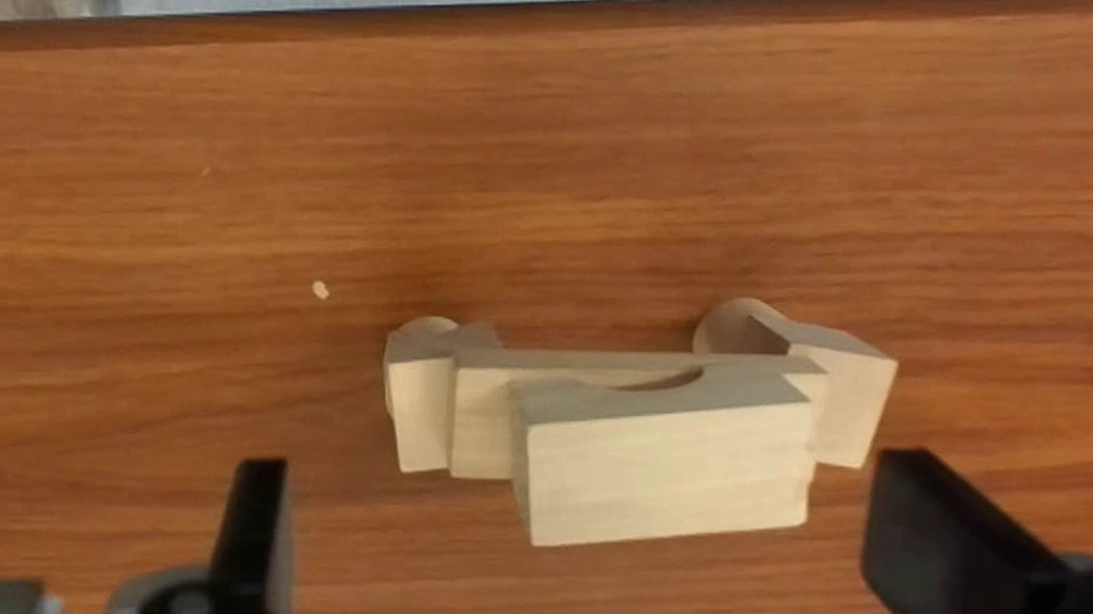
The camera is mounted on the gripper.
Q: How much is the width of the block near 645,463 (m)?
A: Roughly 0.038 m.
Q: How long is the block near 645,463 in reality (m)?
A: That's around 0.072 m.
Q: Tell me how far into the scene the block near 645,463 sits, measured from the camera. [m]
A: 0.260 m, roughly.
